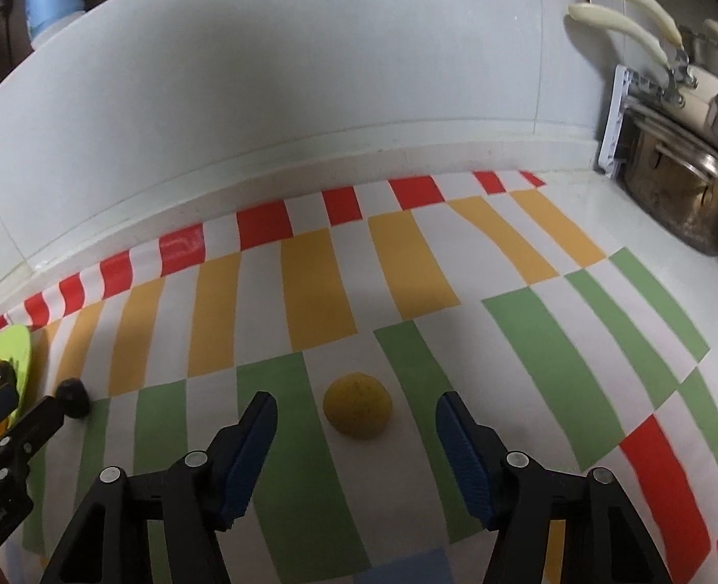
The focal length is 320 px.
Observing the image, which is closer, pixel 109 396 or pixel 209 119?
pixel 109 396

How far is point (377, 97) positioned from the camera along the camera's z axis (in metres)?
0.236

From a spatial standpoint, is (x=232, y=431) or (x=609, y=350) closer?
(x=232, y=431)

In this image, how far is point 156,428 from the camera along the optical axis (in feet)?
0.443

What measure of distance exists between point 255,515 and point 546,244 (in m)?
0.258

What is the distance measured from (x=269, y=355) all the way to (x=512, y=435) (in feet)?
0.432

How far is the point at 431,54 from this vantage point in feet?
0.708

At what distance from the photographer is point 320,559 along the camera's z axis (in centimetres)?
9.1

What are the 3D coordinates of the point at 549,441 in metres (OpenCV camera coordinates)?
(0.090, 0.068, 0.116)

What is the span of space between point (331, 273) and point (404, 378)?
90mm

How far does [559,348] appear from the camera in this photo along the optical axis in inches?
5.94

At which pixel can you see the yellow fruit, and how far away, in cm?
(358,405), 12.0 cm

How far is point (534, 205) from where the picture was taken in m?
0.253

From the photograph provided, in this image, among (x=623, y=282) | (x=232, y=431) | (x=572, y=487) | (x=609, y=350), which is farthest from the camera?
(x=623, y=282)

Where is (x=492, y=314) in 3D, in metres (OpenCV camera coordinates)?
(0.078, 0.012, 0.174)

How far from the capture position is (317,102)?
22.6 centimetres

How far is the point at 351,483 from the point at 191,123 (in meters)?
0.268

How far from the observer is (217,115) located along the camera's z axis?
0.675ft
